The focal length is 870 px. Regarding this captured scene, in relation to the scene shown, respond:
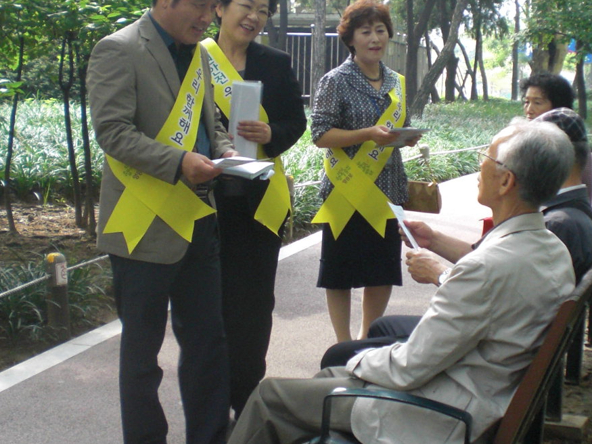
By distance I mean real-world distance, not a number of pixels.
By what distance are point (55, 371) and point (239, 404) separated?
1.40 m

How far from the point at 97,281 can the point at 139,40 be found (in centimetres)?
331

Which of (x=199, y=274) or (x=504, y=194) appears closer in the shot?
(x=504, y=194)

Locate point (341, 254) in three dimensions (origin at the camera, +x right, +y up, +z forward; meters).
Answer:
(0.23, -0.16, 4.31)

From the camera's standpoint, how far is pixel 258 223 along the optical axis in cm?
364

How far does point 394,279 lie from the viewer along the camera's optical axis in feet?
14.4

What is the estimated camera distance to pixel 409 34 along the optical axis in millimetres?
25297

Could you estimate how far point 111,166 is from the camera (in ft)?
10.7

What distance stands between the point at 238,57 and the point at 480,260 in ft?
5.54

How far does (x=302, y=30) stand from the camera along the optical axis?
3684 centimetres

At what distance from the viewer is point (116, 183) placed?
3234 mm

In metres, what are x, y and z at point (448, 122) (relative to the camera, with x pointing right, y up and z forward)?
(3.86, 2.51, 21.52)

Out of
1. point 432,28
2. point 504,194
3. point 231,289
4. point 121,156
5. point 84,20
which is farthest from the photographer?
point 432,28

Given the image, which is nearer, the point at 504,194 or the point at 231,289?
the point at 504,194

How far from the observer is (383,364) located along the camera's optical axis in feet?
8.38

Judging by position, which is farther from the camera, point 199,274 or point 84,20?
point 84,20

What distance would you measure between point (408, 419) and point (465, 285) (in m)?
0.41

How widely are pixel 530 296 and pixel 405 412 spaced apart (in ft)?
1.57

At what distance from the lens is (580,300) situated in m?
2.34

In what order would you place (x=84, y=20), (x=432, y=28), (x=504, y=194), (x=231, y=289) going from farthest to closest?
(x=432, y=28), (x=84, y=20), (x=231, y=289), (x=504, y=194)

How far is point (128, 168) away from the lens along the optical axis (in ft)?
10.6

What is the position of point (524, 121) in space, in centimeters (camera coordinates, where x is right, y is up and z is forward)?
(79, 35, 292)

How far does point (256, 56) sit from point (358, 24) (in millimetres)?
689
